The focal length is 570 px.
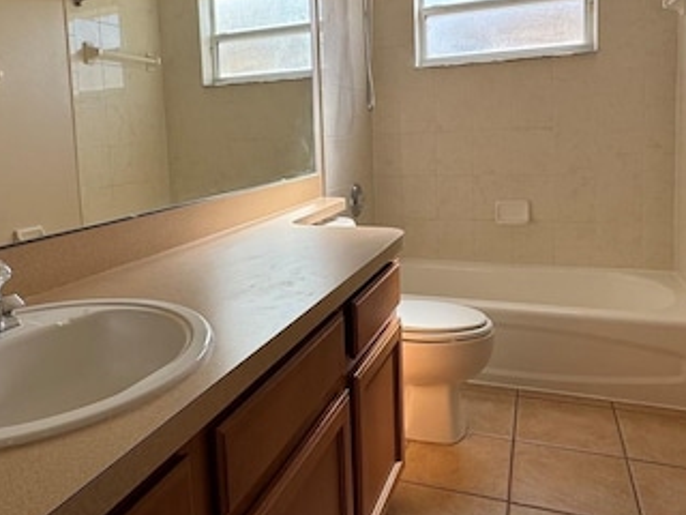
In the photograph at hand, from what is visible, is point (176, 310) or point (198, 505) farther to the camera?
point (176, 310)

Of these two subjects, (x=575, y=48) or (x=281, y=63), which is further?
(x=575, y=48)

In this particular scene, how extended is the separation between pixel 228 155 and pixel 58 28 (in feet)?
2.28

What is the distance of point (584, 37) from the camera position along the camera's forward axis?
272 cm

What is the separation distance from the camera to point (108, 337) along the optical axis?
96 cm

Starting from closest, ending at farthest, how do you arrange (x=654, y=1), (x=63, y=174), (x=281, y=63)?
(x=63, y=174), (x=281, y=63), (x=654, y=1)

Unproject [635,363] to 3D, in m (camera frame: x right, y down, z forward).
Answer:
(1.10, 0.38, 2.33)

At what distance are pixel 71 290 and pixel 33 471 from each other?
2.16 ft

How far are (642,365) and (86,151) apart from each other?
2.13m

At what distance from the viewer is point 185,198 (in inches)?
60.2

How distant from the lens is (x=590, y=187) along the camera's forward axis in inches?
113

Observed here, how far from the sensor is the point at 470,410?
7.63 ft

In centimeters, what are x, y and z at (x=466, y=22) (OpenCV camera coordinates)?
(63, -124, 287)

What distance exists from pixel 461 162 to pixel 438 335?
1.33 m

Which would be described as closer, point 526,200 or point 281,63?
point 281,63

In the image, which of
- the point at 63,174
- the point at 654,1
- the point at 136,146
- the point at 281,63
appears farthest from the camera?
the point at 654,1

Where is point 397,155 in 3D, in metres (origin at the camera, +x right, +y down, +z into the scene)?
(0.29, -0.58, 3.08)

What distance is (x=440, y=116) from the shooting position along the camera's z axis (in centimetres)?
296

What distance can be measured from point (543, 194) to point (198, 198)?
77.0 inches

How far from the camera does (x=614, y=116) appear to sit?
2.74 metres

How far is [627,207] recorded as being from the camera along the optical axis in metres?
2.84

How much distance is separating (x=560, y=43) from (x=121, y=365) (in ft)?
8.59

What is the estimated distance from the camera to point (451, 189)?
120 inches
